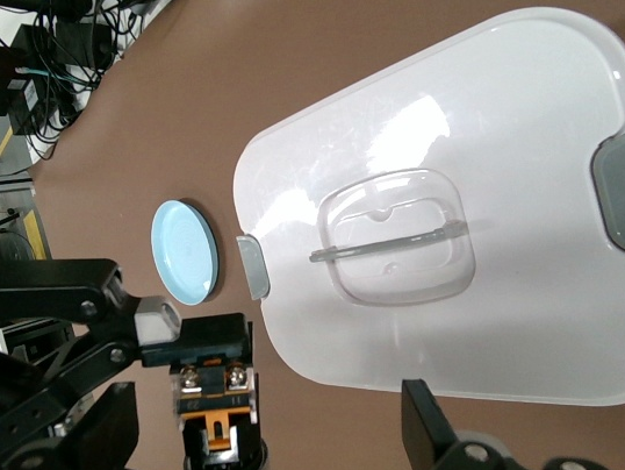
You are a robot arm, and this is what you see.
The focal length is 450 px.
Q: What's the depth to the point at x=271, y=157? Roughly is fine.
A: I'd say 40 cm.
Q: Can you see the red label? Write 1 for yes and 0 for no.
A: 0
